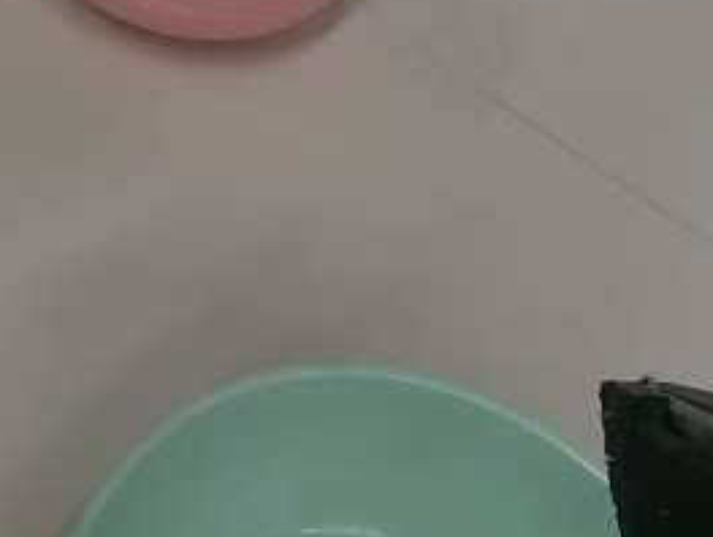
What's the range from the camera to the point at (329, 210)?
A: 15.9 centimetres B: 32.9 centimetres
=> B
What's the range from the camera to the point at (261, 353)?
A: 28.2 centimetres B: 16.7 centimetres
=> A
What's the range from the camera to the point at (307, 310)?
A: 16.4 centimetres B: 30.0 centimetres
=> B
